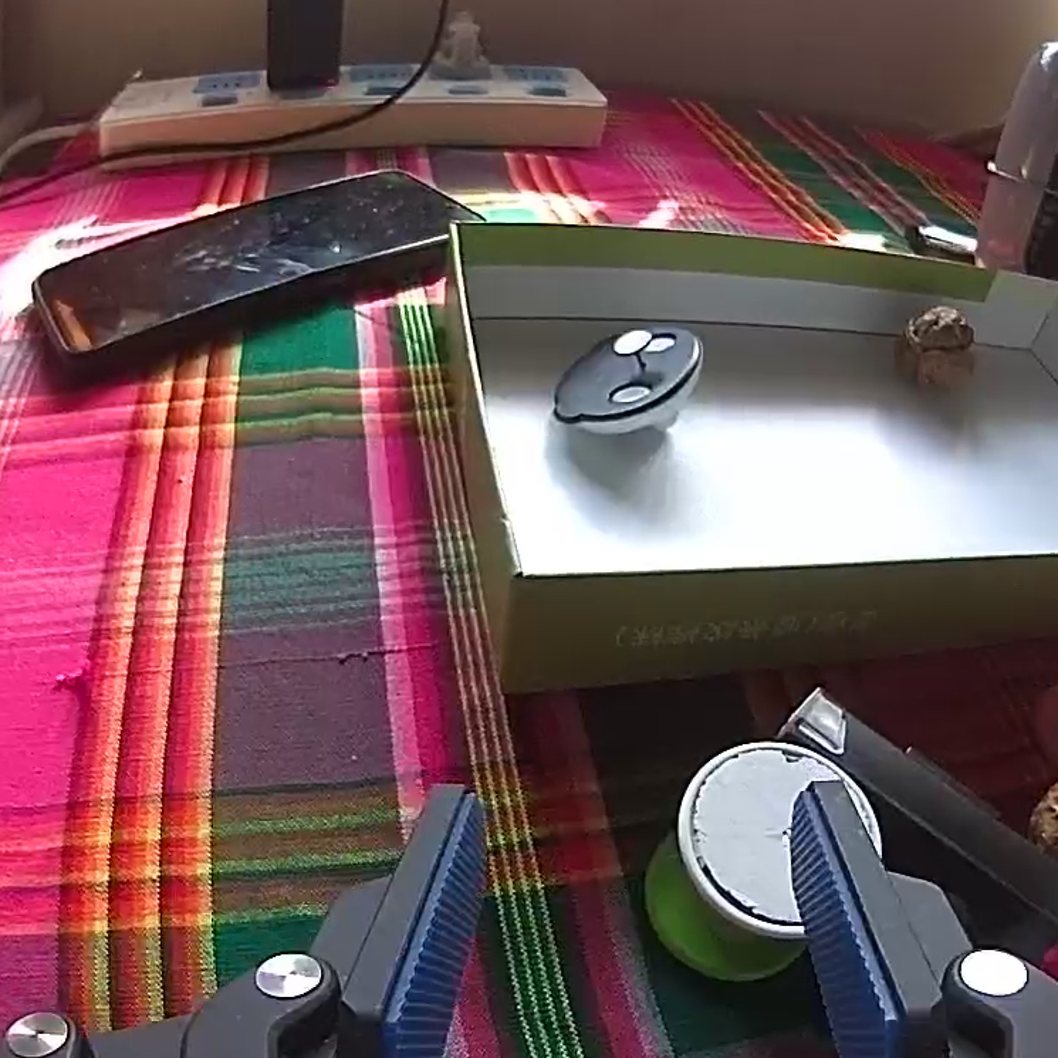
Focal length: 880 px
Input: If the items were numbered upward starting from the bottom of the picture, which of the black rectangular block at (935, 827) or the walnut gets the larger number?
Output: the walnut
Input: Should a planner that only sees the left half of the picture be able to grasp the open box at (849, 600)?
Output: no
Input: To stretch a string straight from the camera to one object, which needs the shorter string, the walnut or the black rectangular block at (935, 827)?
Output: the black rectangular block
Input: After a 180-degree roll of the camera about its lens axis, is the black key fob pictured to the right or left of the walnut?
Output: right
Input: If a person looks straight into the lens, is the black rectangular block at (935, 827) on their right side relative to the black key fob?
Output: no
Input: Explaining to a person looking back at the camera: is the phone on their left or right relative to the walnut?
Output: right
